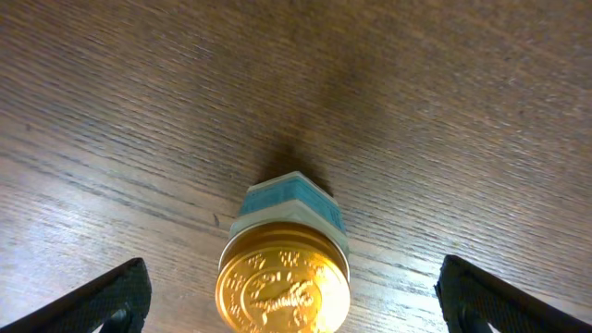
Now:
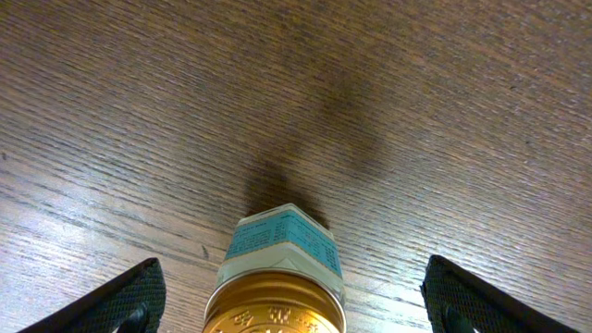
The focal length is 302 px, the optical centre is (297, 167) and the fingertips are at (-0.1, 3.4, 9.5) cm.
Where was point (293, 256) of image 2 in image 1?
[301, 212]
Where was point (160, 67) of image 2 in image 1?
[175, 41]
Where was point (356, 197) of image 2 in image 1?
[358, 166]
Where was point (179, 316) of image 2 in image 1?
[192, 283]
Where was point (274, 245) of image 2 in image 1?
[282, 203]
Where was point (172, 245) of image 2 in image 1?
[185, 213]
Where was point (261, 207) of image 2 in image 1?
[269, 176]
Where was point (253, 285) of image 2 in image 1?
[265, 233]
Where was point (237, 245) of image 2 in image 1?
[248, 206]
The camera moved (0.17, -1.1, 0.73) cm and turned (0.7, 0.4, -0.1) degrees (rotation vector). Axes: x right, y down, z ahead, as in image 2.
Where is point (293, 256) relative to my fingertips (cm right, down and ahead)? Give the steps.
In image 1: (301, 212)
Lens distortion: small
With the camera's turn undone = (301, 212) rotated by (-0.7, -0.4, 0.1) degrees = (299, 216)
Shift in y = 216 - 256 = -40 px
Pixels from centre = 216 - 167 = 49 px
Depth = (focal length * move down - pixels from centre * move ahead) / shift = (302 * (-1.1) - 49 * 0.73) / (-40) = (-332.2 - 35.77) / (-40) = -367.97 / (-40) = 9.2 cm
Right of the camera = (x - centre x) * depth / focal length = (293 - 297) * 9.2 / 302 = -0.1 cm
Down from the camera = (y - centre y) * depth / focal length = (256 - 167) * 9.2 / 302 = 2.7 cm
Offset = (right, down, depth) - fingertips = (-0.1, 2.7, 9.2) - (-0.1, 3.4, 9.5) = (0.0, -0.7, -0.3) cm
Is that point where the fingertips would close? yes
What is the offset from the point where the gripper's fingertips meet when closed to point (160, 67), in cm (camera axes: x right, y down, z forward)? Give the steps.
In image 1: (175, 41)
Lens distortion: small
With the camera's turn undone = (175, 41) rotated by (-0.7, -0.4, 0.1) degrees = (173, 45)
Shift in y = 45 - 67 = -22 px
Pixels from centre = 45 - 167 = -122 px
Depth = (focal length * move down - pixels from centre * move ahead) / shift = (302 * (-1.1) - (-122) * 0.73) / (-22) = (-332.2 - (-89.06)) / (-22) = -243.14 / (-22) = 11.1 cm
Right of the camera = (x - centre x) * depth / focal length = (160 - 297) * 11.1 / 302 = -5.0 cm
Down from the camera = (y - centre y) * depth / focal length = (67 - 167) * 11.1 / 302 = -3.7 cm
Offset = (right, down, depth) - fingertips = (-5.0, -3.7, 11.1) - (-0.1, 3.4, 9.5) = (-4.9, -7.1, 1.6) cm
Is that point where the fingertips would close? no
